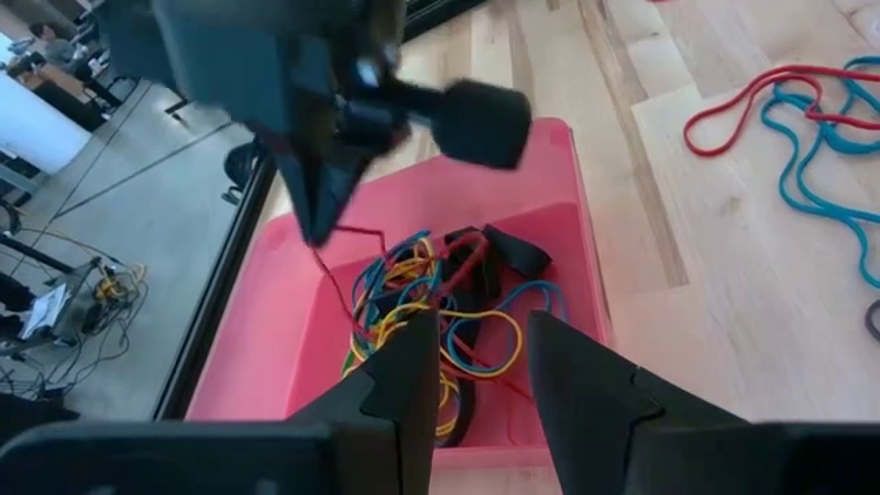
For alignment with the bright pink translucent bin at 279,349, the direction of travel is left.
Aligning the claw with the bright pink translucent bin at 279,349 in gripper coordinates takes 13.7 centimetres to the left and 13.2 centimetres down.
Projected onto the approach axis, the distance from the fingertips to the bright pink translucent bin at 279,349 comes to 19.7 centimetres.
